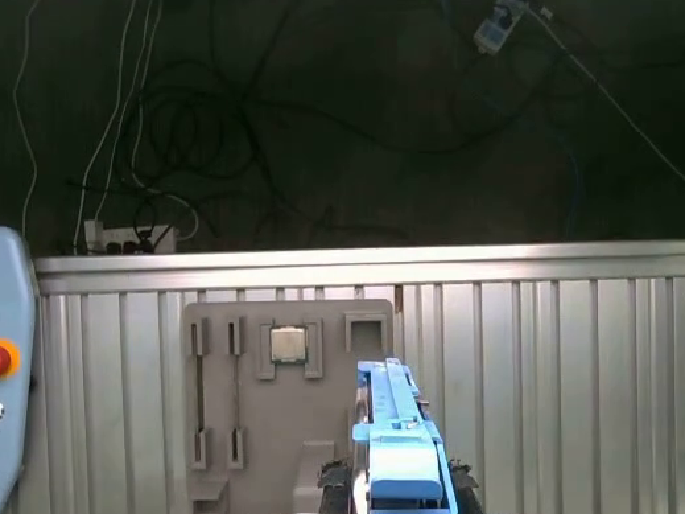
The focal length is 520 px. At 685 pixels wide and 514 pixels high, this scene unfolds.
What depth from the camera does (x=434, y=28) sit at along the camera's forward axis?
138.9cm

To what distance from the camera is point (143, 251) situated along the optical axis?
131.6 cm

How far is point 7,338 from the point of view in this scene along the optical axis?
1.613 ft

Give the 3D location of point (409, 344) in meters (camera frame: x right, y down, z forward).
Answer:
(0.068, 0.089, 0.526)

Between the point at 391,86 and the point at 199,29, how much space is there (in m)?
0.523

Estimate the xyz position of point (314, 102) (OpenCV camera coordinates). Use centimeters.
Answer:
(-7.2, -40.2, 138.8)

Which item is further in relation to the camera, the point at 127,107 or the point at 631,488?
the point at 127,107

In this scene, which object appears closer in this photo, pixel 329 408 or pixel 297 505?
pixel 297 505

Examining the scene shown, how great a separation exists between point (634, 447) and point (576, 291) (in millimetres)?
173

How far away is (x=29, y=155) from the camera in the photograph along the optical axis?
1.403 m

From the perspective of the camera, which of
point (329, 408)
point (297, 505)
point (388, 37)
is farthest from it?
point (388, 37)

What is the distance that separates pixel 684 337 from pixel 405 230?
0.889 metres

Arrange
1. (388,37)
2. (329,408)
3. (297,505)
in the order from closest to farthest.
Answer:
1. (297,505)
2. (329,408)
3. (388,37)

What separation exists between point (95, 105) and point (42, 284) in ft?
3.389

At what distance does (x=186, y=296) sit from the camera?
0.529 m

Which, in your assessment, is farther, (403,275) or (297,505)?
(403,275)

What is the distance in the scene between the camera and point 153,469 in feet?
1.715

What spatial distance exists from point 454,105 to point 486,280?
97.0 centimetres

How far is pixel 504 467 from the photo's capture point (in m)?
0.518

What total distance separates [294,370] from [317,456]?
85mm

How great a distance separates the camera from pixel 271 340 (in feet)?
1.665

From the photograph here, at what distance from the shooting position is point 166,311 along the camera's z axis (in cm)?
53.0

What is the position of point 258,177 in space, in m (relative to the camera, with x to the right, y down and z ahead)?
(-0.220, -0.205, 1.383)
